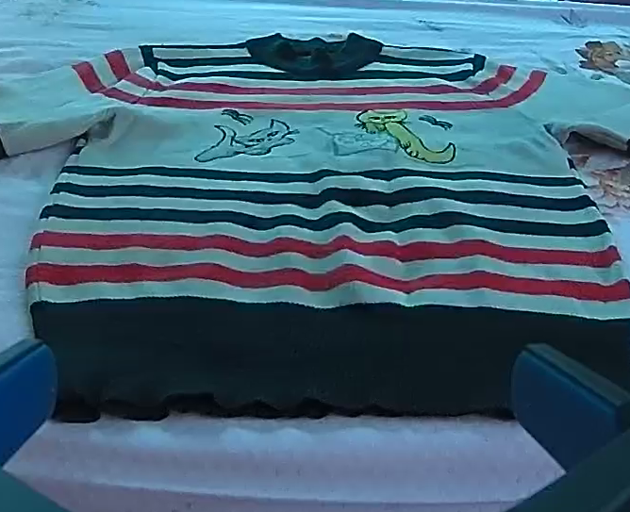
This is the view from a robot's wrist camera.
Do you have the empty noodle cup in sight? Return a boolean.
False
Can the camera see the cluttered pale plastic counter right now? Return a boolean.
False
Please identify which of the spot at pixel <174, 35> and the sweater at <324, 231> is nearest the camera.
The sweater at <324, 231>
